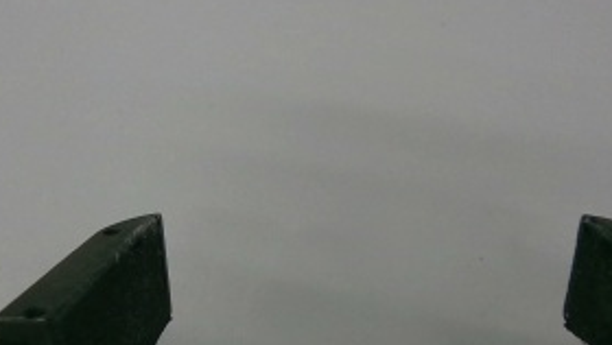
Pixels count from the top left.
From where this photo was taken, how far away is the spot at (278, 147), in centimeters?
About 15.7 cm.
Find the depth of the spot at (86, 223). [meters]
The spot at (86, 223) sits about 0.140 m away.
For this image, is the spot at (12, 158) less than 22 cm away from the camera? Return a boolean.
True
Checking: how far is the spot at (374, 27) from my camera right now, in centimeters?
Roughly 19.3 cm.
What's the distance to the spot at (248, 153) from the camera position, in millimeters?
That's 155 mm.
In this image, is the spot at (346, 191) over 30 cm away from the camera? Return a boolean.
False
